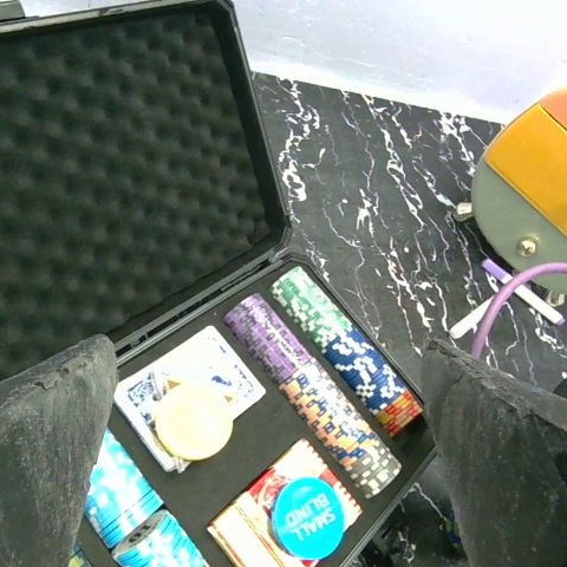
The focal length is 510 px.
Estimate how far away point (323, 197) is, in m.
0.580
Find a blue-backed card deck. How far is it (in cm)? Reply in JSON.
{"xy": [202, 360], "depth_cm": 36.8}
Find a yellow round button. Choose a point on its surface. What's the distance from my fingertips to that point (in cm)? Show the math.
Where the fingertips would meet: pixel (267, 349), depth ≈ 14.9 cm
Yellow round button: pixel (191, 414), depth ≈ 32.9 cm
Forward = object depth - fingertip depth = 32.9 - 14.9 = 18.0 cm
Right of the fingertips ≈ -5.1 cm
Down from the fingertips ≈ 6.3 cm
Total distance = √(forward² + right² + down²) = √(18.0² + (-5.1)² + 6.3²) = 19.7 cm
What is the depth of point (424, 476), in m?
0.459
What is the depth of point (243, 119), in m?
0.425
